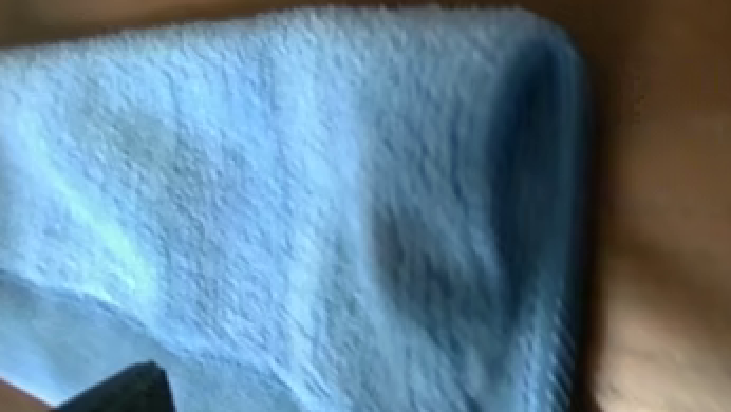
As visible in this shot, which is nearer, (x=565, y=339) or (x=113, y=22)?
(x=565, y=339)

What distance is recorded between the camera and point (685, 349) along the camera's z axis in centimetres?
10.0

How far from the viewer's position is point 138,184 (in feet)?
0.616

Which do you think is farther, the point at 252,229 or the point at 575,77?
the point at 252,229

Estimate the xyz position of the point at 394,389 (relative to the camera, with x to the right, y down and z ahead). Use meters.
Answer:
(0.006, 0.034, 0.131)

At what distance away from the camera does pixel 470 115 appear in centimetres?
11.1

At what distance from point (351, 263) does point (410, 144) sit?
0.028m

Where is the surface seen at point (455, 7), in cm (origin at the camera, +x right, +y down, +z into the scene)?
(1.7, -3.7, 12.7)

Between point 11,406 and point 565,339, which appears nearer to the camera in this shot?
point 565,339

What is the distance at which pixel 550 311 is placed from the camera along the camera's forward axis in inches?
4.39

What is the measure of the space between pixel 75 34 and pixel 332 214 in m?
0.145

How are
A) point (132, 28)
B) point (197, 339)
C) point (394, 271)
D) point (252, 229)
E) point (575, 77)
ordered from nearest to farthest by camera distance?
point (575, 77) < point (394, 271) < point (252, 229) < point (197, 339) < point (132, 28)

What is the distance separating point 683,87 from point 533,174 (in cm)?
2.7

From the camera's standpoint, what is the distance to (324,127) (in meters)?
0.135

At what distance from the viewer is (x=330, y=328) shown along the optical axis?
0.140 meters

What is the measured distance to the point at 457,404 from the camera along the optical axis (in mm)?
123

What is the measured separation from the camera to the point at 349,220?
0.133 metres

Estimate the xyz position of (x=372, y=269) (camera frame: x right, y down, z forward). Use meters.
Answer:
(0.002, 0.012, 0.130)

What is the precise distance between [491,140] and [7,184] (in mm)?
195

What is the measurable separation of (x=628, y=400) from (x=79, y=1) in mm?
209

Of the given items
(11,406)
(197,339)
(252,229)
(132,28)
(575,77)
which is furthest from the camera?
(11,406)

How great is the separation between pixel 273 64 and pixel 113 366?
10.7cm

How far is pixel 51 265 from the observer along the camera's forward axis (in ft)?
0.763
